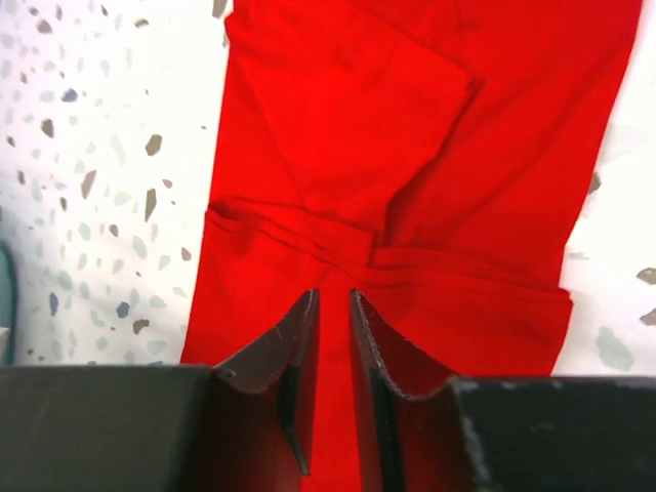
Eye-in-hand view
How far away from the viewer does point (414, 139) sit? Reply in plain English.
The z-distance from the camera to point (414, 139) is 0.22 m.
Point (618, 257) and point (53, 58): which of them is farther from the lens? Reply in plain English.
Between point (618, 257) and point (53, 58), the more distant from the lens is point (53, 58).
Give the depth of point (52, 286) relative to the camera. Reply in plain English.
Along the camera's viewing axis, point (52, 286) is 0.36 m out.
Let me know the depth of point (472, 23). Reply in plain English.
Point (472, 23) is at a depth of 0.21 m.
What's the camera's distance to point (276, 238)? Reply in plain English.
The distance from the camera to point (276, 238) is 0.26 m.
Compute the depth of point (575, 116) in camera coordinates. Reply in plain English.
From the lens, point (575, 116) is about 0.19 m away.
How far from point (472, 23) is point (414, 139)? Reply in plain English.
The estimated distance from point (472, 23) to point (414, 139) is 0.06 m.
